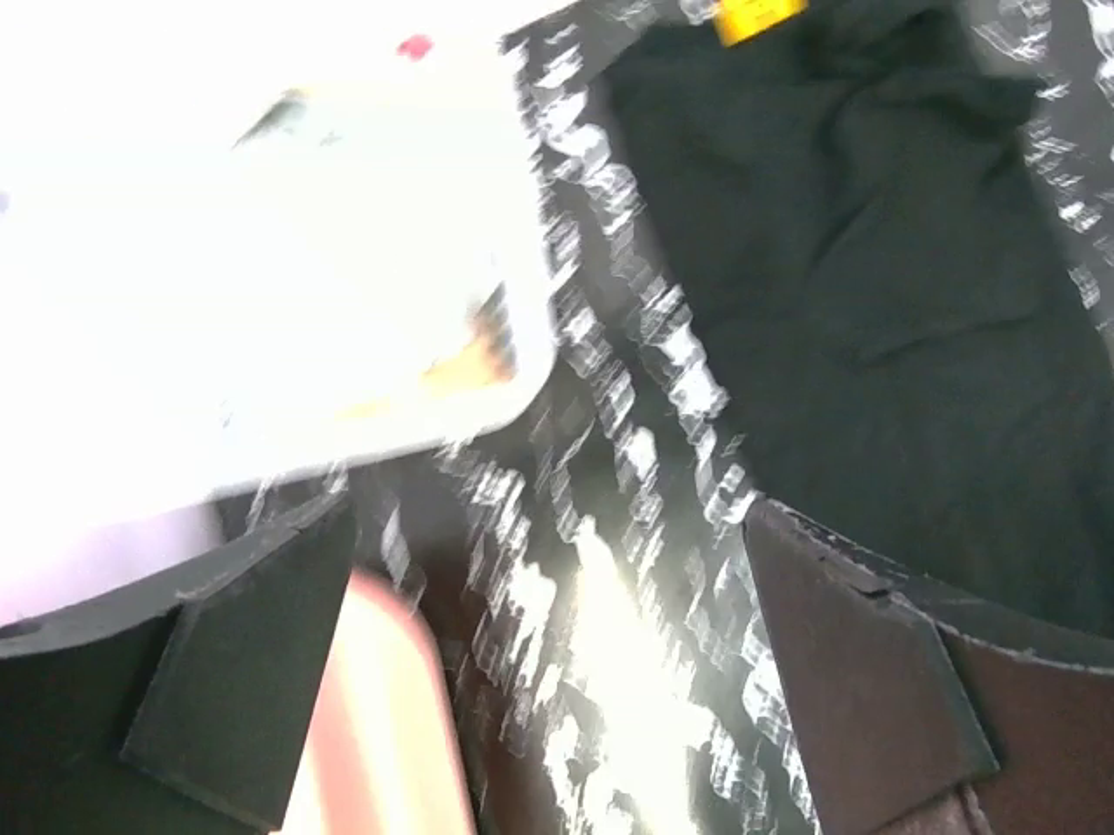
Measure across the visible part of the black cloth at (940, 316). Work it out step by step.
True size ≈ 22.8 cm
Edge pixels: (714, 375), (1071, 282)
Size in pixels = sqrt((1071 - 714)^2 + (375 - 282)^2) = 369 px
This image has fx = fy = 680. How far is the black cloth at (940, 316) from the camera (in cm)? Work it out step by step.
Depth = focal length * true size / size in pixels = 680 * 22.8 / 369 = 42.0 cm
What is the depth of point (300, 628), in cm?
11.7
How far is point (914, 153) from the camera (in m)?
0.443
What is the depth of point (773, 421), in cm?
45.5
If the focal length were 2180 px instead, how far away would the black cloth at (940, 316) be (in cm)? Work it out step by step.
Depth = focal length * true size / size in pixels = 2180 * 22.8 / 369 = 134.7 cm
